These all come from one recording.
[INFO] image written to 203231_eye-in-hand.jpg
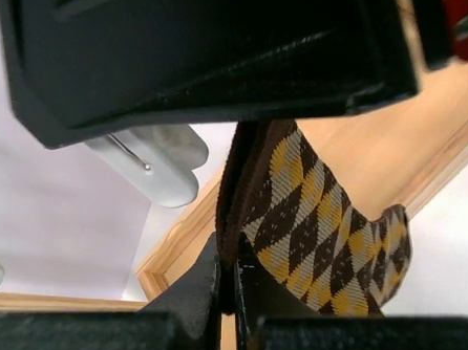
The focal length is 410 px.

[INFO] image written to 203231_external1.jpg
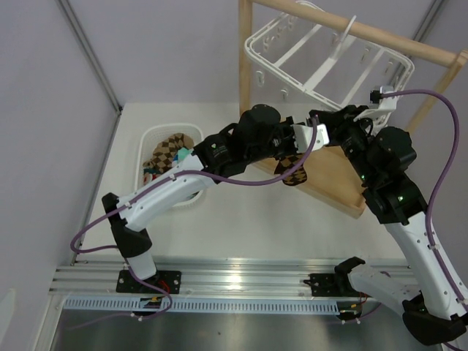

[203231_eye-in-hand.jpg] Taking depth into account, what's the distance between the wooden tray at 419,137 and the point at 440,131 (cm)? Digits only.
2.4
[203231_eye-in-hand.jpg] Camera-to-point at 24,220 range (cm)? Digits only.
58.2
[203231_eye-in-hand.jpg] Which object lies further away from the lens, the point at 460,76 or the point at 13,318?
point at 460,76
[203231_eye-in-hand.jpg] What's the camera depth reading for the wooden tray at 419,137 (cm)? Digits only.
49.6
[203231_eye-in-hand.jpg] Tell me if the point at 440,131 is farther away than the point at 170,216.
No
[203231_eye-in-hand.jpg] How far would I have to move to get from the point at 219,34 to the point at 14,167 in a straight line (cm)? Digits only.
58.0
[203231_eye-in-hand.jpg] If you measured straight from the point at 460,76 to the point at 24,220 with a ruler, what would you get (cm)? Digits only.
60.5
